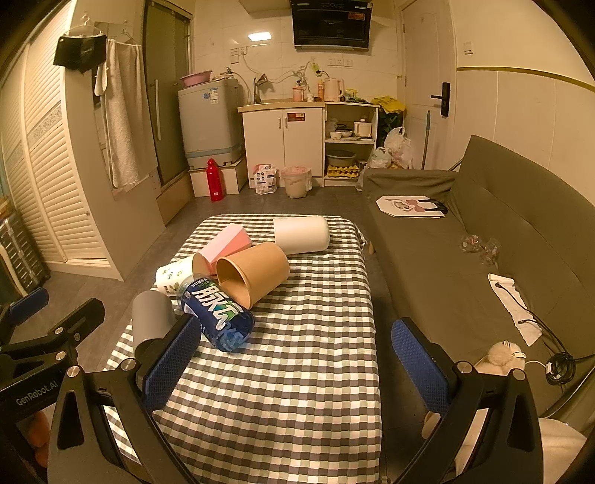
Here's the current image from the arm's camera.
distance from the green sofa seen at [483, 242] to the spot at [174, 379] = 1.056m
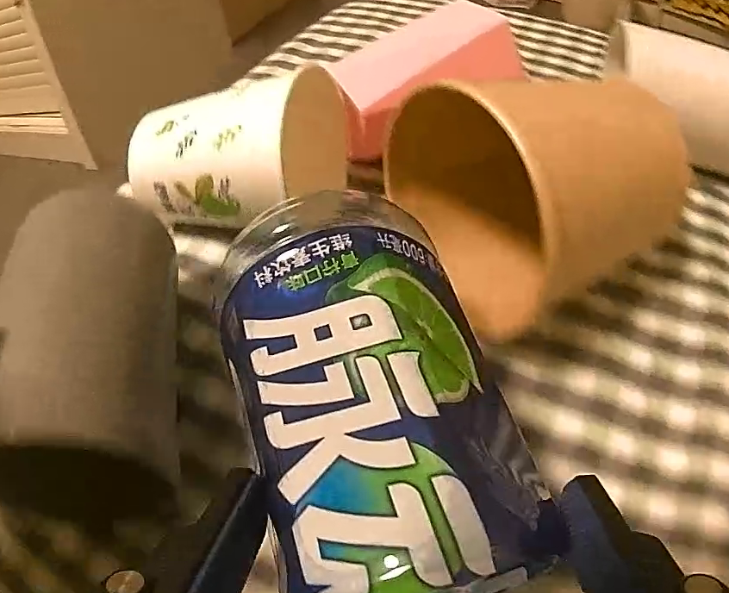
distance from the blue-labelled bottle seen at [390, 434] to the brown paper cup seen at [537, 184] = 0.074m
